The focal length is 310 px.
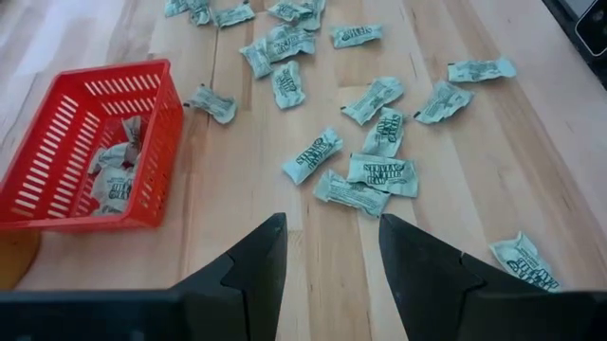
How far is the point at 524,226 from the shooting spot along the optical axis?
0.220 meters

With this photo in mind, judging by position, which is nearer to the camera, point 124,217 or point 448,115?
point 124,217

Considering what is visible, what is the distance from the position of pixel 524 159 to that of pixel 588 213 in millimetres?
55

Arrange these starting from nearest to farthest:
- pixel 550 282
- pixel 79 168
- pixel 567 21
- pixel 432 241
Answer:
pixel 432 241 → pixel 550 282 → pixel 79 168 → pixel 567 21

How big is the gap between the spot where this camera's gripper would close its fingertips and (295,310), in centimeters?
13.1

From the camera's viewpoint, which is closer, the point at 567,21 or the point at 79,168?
the point at 79,168

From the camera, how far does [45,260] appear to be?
0.256 meters

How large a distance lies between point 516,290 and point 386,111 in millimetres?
233

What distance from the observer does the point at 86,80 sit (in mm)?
284

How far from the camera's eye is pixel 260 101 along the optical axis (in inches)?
12.12

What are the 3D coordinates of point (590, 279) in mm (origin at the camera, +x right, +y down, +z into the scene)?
(186, 70, 199)

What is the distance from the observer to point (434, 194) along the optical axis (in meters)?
0.240

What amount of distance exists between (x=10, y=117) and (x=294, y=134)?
0.329 metres

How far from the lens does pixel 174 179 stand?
278mm

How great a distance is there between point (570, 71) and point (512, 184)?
137 mm

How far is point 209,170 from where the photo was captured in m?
0.277

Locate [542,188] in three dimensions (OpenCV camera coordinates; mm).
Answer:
(180, 12, 231)

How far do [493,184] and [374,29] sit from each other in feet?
0.644

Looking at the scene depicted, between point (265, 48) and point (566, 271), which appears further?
point (265, 48)

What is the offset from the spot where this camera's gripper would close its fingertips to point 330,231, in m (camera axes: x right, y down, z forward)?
(0.009, 0.026, 0.128)

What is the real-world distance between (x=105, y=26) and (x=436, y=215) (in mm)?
463

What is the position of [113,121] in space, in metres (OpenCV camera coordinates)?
(-0.199, -0.053, 0.314)

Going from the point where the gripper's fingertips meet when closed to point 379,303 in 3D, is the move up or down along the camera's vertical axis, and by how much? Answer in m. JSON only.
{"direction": "down", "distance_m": 0.070}

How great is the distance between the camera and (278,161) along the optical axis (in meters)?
0.273

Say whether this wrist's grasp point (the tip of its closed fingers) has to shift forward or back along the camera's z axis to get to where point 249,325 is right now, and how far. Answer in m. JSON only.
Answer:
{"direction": "back", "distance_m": 0.049}

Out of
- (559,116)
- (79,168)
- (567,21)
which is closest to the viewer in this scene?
(559,116)

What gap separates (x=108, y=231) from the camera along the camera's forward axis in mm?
261
